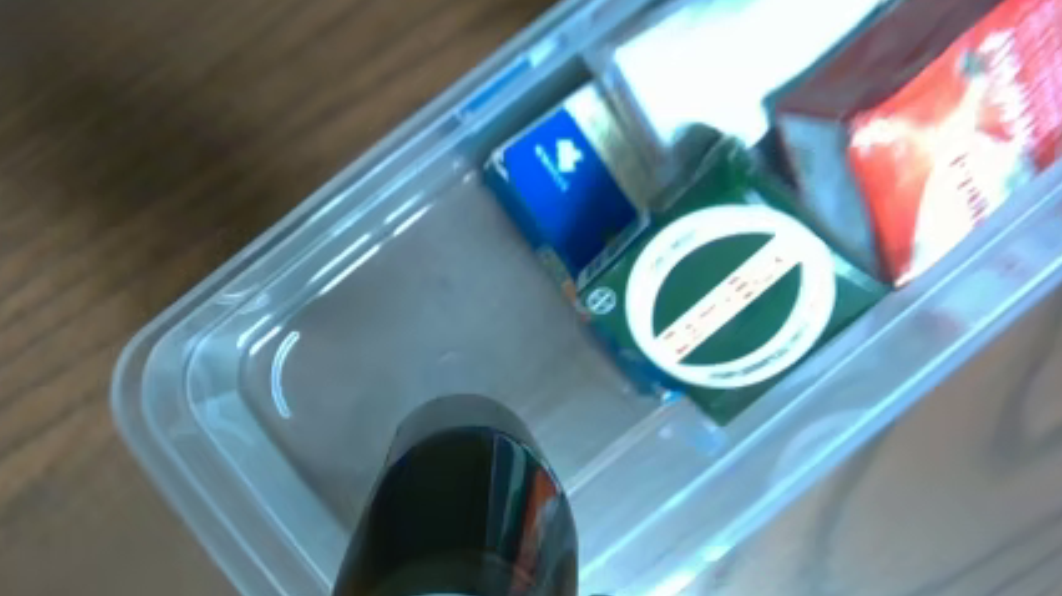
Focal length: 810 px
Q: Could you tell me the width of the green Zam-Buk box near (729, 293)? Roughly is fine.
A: About 65 millimeters across.
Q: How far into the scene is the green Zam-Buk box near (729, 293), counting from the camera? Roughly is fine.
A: 232 millimeters from the camera.
